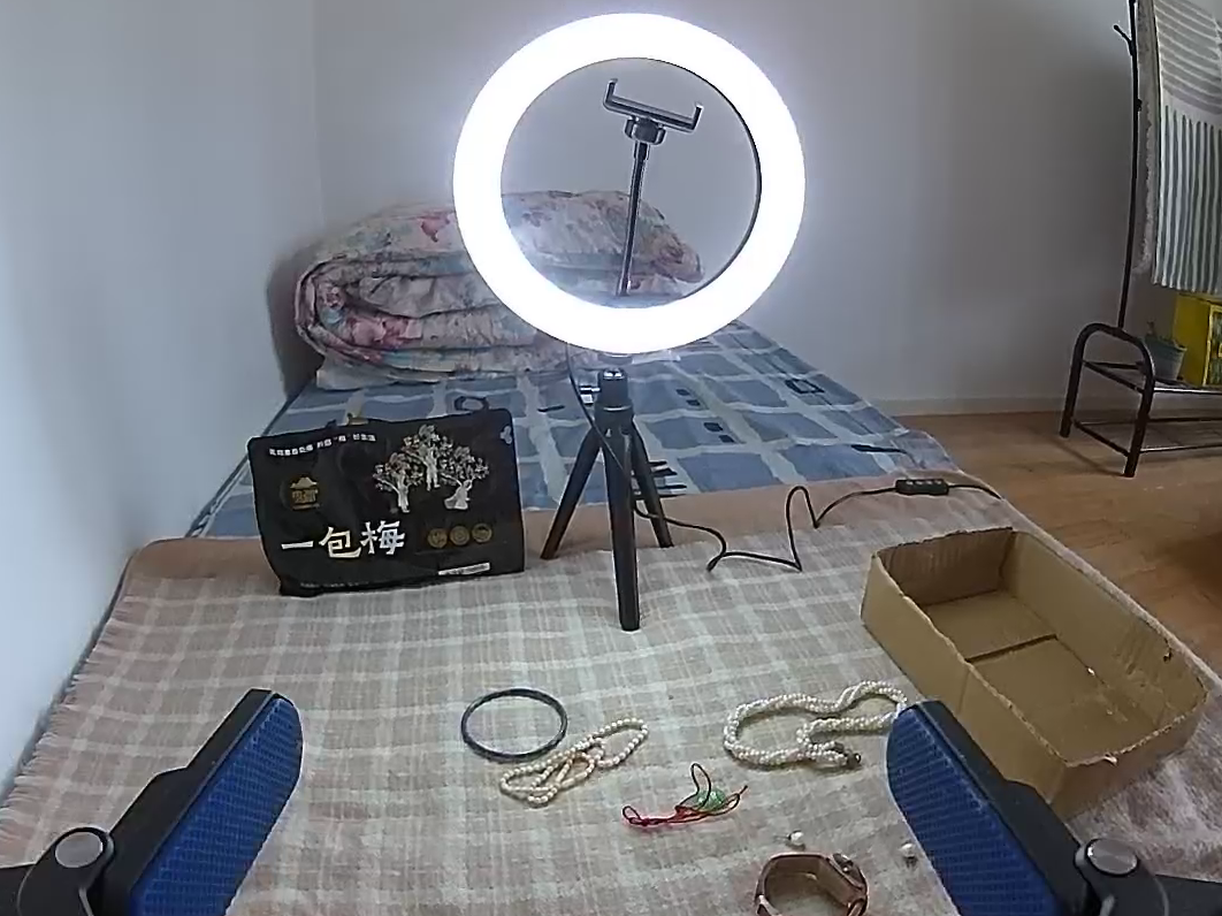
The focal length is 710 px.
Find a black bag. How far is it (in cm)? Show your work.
Pixel: (357, 503)
Opposite edges: (378, 421), (396, 585)
Size in pixels = sqrt((396 - 378)^2 + (585 - 421)^2) = 165 px
Real size: about 14.4 cm
Distance = focal length * real size / size in pixels = 710 * 14.4 / 165 = 62.0 cm
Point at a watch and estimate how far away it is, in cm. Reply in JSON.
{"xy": [837, 877], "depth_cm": 31.9}
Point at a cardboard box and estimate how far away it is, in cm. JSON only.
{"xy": [1067, 685], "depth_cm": 43.8}
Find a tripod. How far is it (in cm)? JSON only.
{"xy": [613, 435], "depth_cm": 57.0}
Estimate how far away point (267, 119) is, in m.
1.067
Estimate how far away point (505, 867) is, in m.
0.351
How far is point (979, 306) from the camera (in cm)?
187.3
